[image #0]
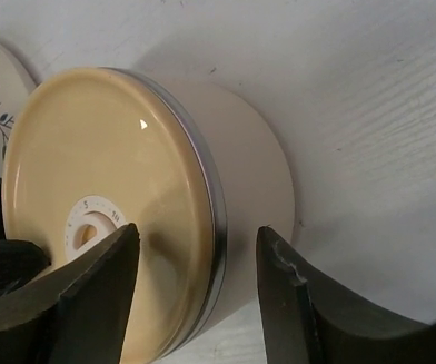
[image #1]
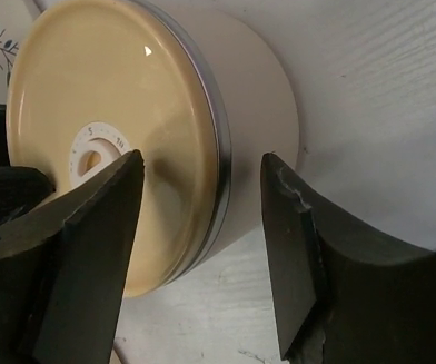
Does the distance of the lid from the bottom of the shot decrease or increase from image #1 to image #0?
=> decrease
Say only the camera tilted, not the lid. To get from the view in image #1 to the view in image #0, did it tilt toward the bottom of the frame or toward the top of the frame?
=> toward the top of the frame
